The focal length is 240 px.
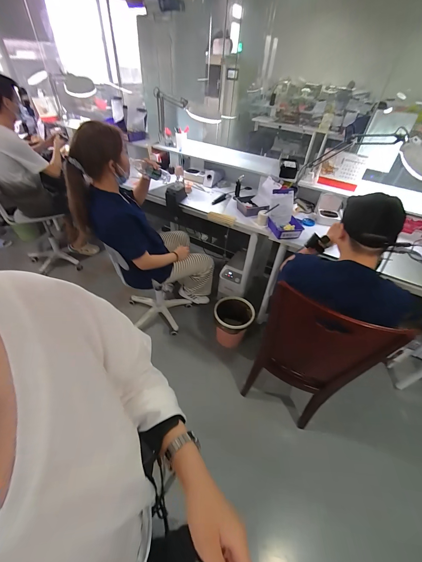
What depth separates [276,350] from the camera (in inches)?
44.00

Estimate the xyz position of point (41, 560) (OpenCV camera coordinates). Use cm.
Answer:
(-12.4, 20.5, 17.2)

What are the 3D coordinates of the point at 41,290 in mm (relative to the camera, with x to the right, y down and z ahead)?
(-172, 10, 238)

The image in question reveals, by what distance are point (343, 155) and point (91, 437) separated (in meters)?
1.695

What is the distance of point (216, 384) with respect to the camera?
1499 millimetres

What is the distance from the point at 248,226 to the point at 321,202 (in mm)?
520

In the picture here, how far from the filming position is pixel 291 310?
87.5cm

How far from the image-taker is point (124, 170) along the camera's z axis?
102.6 centimetres

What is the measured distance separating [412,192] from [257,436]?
5.373ft

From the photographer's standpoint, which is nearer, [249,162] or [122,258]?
[122,258]

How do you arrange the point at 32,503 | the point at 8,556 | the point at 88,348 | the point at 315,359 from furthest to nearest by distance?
the point at 315,359, the point at 88,348, the point at 32,503, the point at 8,556

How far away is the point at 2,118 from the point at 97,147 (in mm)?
1064

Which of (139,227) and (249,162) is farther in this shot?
(249,162)

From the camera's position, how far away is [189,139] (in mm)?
1853

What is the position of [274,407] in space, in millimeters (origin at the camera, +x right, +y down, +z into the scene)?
(373, 745, 1381)

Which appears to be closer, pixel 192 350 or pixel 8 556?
pixel 8 556

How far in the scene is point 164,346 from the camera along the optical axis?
166.2 centimetres

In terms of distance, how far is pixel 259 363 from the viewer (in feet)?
4.130

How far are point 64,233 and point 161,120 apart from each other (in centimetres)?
138.7

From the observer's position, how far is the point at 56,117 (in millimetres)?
2038

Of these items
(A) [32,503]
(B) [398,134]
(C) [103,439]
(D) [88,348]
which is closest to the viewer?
(A) [32,503]

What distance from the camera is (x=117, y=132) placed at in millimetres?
929

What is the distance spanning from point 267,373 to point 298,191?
1229 mm
